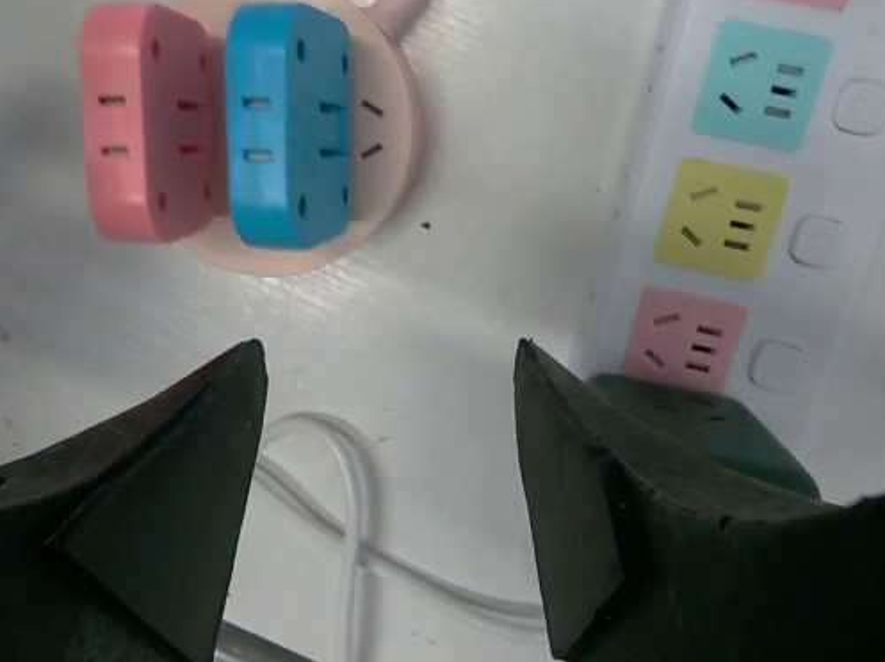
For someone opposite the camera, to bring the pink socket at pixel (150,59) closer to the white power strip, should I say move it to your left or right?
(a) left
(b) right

a

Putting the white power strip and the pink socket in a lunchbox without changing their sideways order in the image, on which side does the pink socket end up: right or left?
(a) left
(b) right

a

